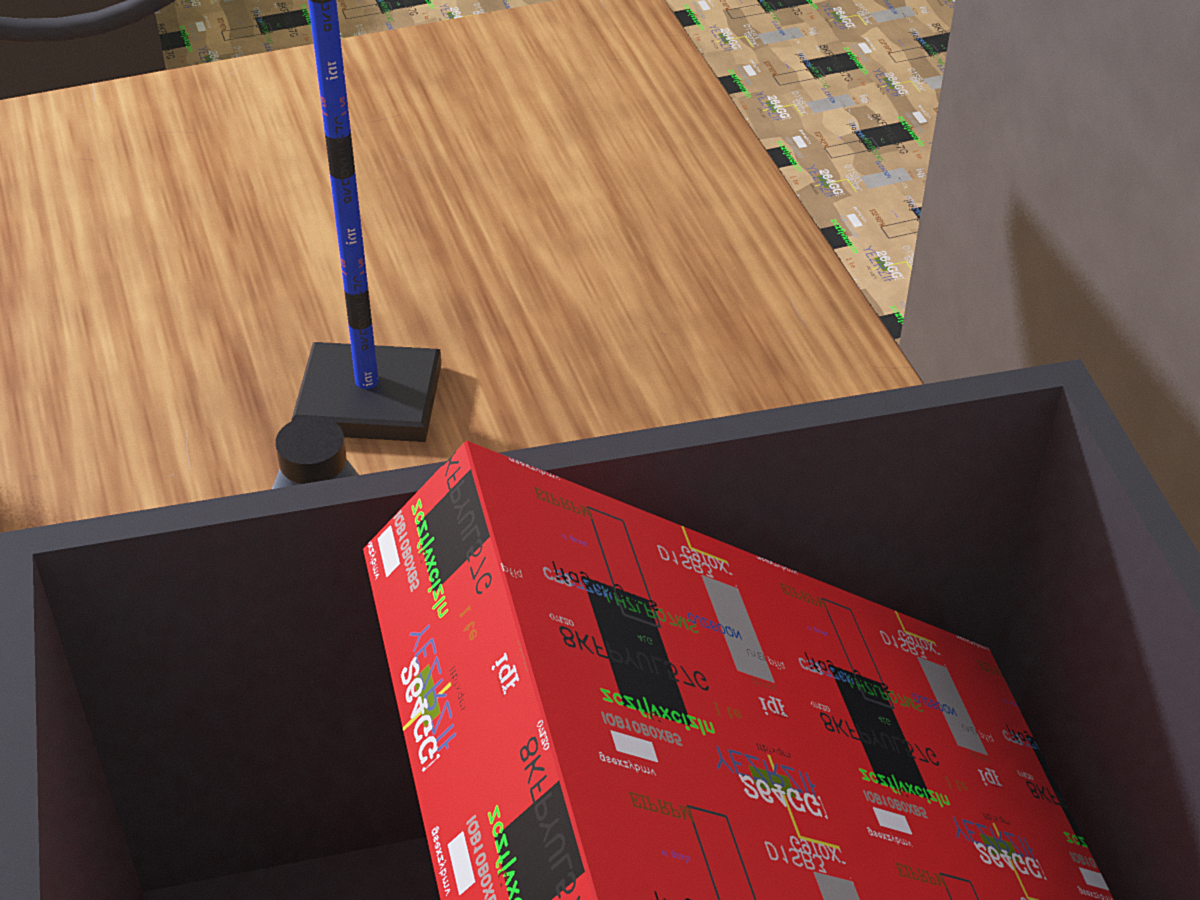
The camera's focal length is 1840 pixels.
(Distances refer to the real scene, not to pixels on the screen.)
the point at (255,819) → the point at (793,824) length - 290 mm.
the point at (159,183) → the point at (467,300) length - 223 mm.
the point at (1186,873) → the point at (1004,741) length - 82 mm.
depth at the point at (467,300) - 1054 mm.
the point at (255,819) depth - 763 mm.
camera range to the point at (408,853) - 795 mm.
